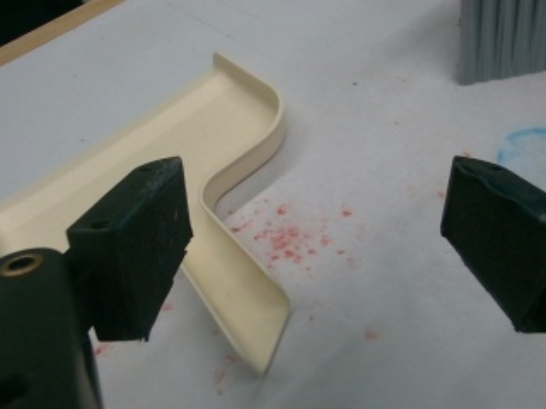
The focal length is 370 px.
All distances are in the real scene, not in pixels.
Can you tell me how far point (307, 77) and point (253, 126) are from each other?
54 mm

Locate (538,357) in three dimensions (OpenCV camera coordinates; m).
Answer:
(0.095, 0.055, 0.125)

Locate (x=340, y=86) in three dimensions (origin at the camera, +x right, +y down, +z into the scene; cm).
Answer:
(4.3, -7.5, 23.1)

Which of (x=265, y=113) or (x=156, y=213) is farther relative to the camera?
(x=265, y=113)

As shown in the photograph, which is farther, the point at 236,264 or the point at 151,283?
the point at 236,264

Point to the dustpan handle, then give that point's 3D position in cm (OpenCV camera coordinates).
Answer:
(246, 299), at (-1.1, 4.1, 16.2)

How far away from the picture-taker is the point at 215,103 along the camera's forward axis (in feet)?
0.81

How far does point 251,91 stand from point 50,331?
201 mm

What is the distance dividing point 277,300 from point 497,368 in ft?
0.28

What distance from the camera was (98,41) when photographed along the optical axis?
33.5 cm

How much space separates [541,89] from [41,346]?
0.798 feet

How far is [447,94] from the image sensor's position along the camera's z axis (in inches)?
8.15

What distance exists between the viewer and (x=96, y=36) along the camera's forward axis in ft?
1.12

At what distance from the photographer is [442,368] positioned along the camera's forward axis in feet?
0.43

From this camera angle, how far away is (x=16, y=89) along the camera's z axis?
315 millimetres

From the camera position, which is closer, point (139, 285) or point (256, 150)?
point (139, 285)

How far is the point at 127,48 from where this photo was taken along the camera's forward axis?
1.043 feet

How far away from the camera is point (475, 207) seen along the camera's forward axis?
0.09 metres
